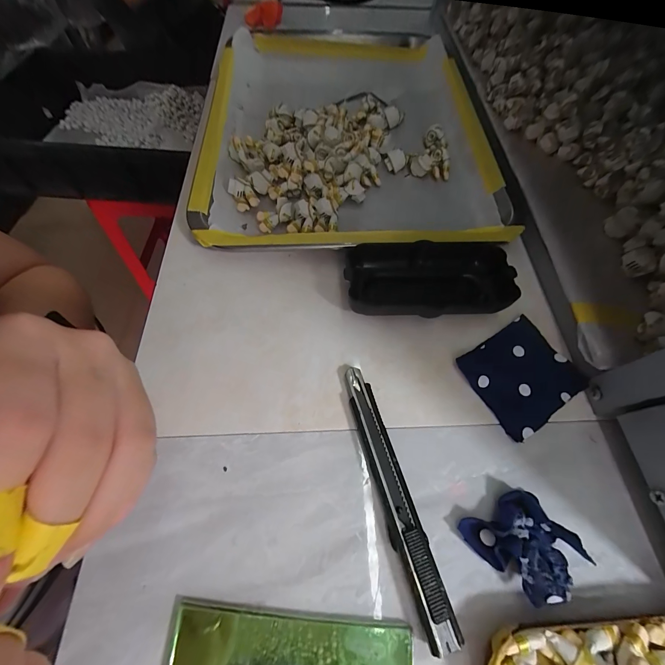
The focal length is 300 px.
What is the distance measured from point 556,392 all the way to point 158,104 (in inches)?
38.62

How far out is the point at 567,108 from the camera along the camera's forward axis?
263 mm

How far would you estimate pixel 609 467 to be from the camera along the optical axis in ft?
0.577

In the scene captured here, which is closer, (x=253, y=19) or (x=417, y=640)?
(x=417, y=640)

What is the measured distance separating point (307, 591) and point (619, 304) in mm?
251

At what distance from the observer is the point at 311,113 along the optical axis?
0.289 m

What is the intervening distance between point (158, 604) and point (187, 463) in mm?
60

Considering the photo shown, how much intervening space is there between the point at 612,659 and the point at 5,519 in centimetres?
23.0

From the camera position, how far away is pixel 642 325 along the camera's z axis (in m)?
0.186

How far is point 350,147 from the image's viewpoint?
0.868 feet

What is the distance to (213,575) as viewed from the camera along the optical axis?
147 mm

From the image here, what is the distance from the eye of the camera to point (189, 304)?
217 mm

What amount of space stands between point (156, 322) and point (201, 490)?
0.113 m

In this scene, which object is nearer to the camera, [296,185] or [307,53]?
[296,185]

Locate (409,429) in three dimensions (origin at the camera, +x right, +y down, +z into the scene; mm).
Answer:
(46, 58, 182)

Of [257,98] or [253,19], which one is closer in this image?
[257,98]

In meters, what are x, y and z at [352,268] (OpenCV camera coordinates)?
(0.015, -0.047, 0.225)

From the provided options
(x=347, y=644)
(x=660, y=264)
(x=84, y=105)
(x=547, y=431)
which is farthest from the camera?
(x=84, y=105)

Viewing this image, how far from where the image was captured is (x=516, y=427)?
7.17 inches

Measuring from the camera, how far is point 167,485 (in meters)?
0.164

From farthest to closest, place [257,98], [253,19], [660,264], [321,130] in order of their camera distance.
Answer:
[253,19]
[257,98]
[321,130]
[660,264]

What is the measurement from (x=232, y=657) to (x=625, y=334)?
0.885 feet

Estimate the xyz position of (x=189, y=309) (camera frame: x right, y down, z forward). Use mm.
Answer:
(-102, -16, 215)
